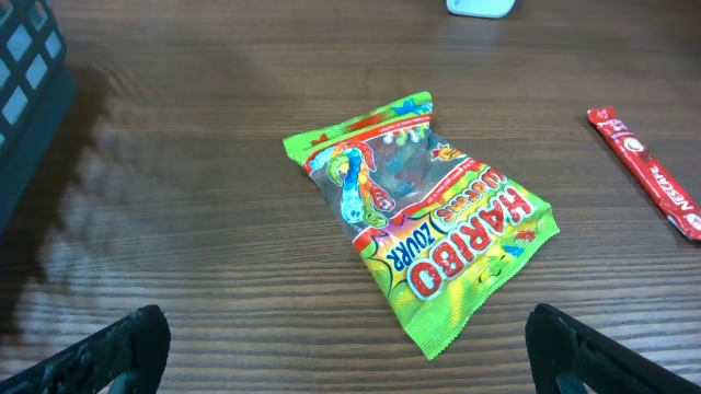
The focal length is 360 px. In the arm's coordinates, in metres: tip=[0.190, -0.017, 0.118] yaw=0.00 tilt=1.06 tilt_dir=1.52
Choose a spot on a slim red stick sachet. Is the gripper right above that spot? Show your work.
Slim red stick sachet: at (670, 197)
Going straight down, the gripper lands at: (327, 385)
Offset right in the picture ≈ 0.291 m
Offset up in the picture ≈ 0.148 m
Picture right, in the arm's axes = (cos(yaw), sin(yaw)) = (cos(0.00), sin(0.00)) = (1.000, 0.000)
Picture up, in the arm's axes = (-sin(yaw), cos(yaw)) = (0.000, 1.000)
Move = offset right × picture right + offset up × picture up = 0.291 × (1.000, 0.000) + 0.148 × (0.000, 1.000) = (0.291, 0.148) m
Goal = tip + move = (0.190, -0.017) + (0.291, 0.148) = (0.481, 0.131) m
Length of the move = √(0.291² + 0.148²) = 0.326 m
Lined up (within 0.02 m)? 0.326 ≥ 0.02, so no
